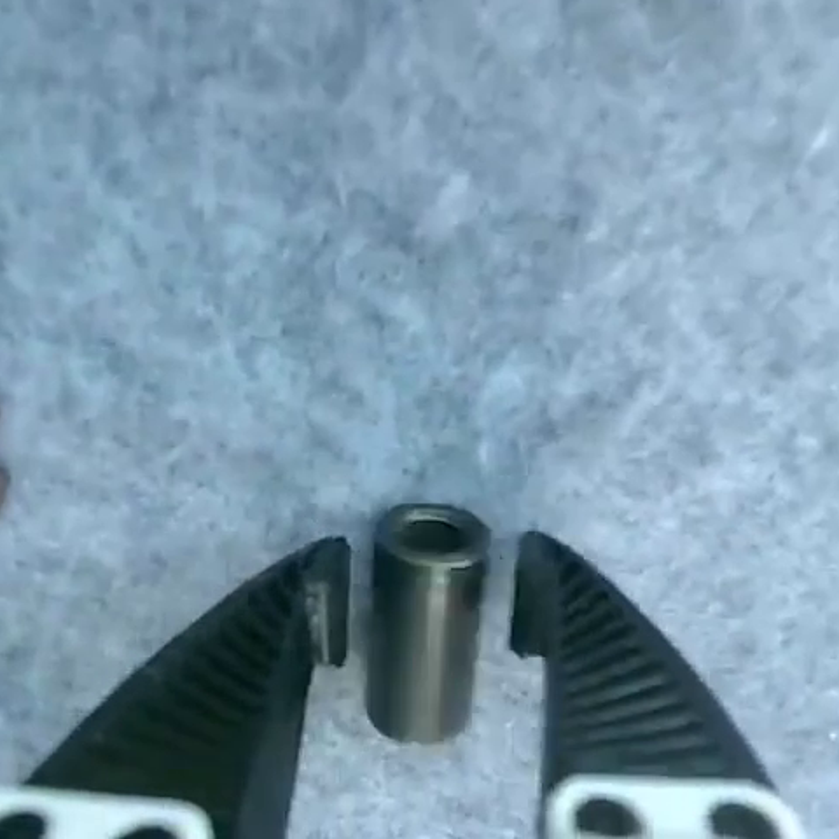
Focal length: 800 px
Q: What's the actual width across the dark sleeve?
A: 15 mm
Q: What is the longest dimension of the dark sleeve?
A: 34 mm
